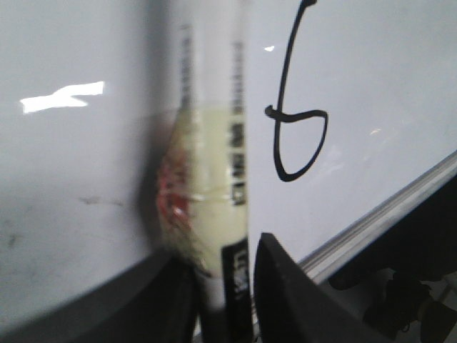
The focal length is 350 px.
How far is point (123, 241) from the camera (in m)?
0.11
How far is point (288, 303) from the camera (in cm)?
8.5
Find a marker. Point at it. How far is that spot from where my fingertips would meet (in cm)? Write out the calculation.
Where the fingertips would meet: pixel (227, 257), depth ≈ 11.6 cm
Marker: pixel (202, 198), depth ≈ 8.8 cm
Ahead = object depth - fingertip depth = 8.8 - 11.6 = -2.8 cm
Right of the fingertips ≈ -0.6 cm
Down from the fingertips ≈ -2.3 cm
Straight-line distance = √(ahead² + right² + down²) = √((-2.8)² + (-0.6)² + (-2.3)²) = 3.7 cm
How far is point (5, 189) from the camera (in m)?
0.09
